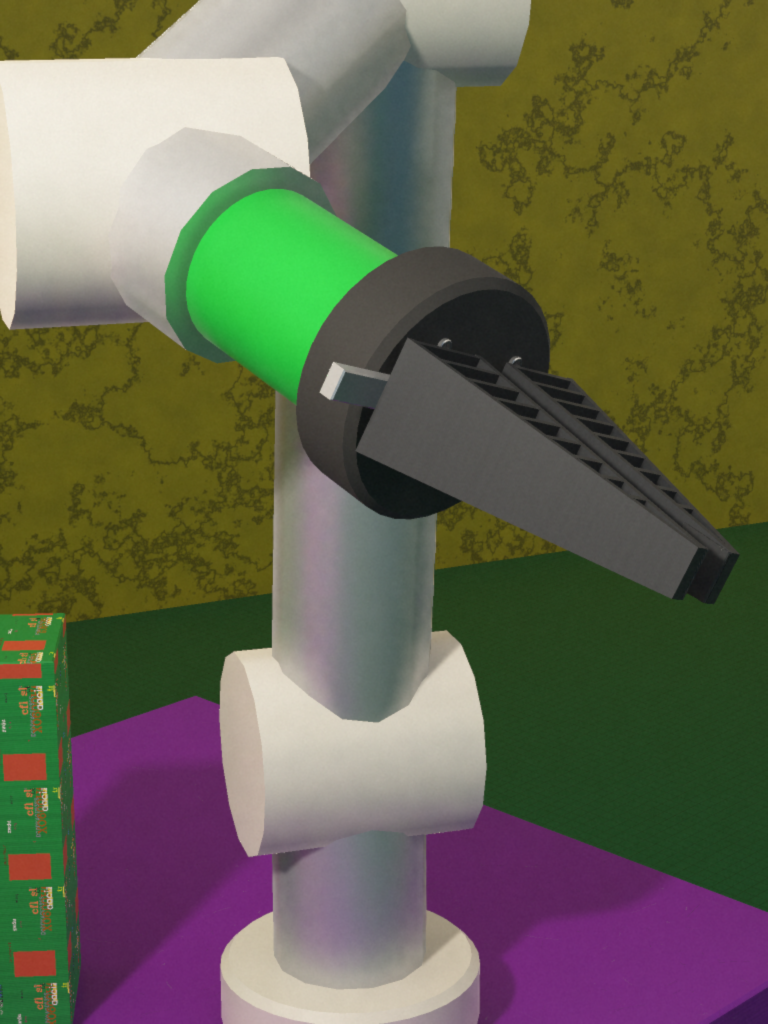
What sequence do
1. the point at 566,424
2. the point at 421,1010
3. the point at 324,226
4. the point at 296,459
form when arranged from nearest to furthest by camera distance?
the point at 566,424 < the point at 324,226 < the point at 296,459 < the point at 421,1010

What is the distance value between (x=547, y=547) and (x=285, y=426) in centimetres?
318.5

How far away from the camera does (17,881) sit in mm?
981

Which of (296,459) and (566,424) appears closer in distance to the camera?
(566,424)

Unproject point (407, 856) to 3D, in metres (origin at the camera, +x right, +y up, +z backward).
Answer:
(0.011, -0.159, -0.971)

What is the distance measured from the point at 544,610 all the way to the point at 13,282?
3.045 m

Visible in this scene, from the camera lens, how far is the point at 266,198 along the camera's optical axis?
0.697m

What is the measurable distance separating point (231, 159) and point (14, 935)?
17.46 inches

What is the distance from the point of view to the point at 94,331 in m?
3.561

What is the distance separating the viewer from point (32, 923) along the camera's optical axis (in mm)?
987

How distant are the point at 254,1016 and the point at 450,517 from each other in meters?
2.997

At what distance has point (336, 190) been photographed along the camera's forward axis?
84.5cm

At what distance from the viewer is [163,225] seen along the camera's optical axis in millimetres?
698

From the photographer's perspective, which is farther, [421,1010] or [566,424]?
[421,1010]

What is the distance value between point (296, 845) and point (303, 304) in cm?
36.2

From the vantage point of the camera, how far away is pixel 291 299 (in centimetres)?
66.3

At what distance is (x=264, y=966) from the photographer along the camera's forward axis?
99.7cm

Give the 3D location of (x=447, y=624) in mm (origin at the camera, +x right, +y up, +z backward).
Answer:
(111, -196, -3660)

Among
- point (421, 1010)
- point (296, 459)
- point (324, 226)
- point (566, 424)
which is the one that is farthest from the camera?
point (421, 1010)

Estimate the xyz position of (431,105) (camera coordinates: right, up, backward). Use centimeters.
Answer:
(1.9, 16.3, -84.0)

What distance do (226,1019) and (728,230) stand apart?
3248 millimetres

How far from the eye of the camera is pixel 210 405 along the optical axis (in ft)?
12.095

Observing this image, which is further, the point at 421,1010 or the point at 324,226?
the point at 421,1010
